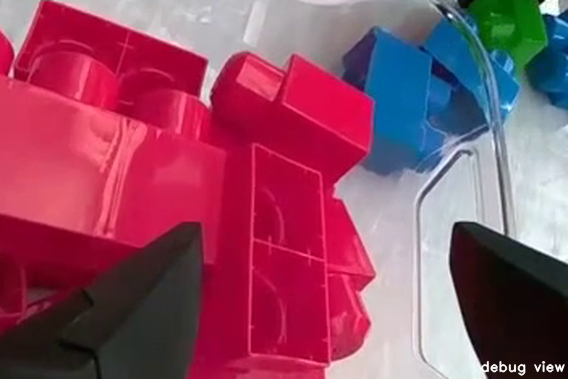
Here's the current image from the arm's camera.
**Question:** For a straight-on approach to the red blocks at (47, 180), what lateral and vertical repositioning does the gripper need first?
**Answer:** left by 6.9 cm, up by 0.5 cm

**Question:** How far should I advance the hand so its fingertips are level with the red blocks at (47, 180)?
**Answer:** 2.8 cm

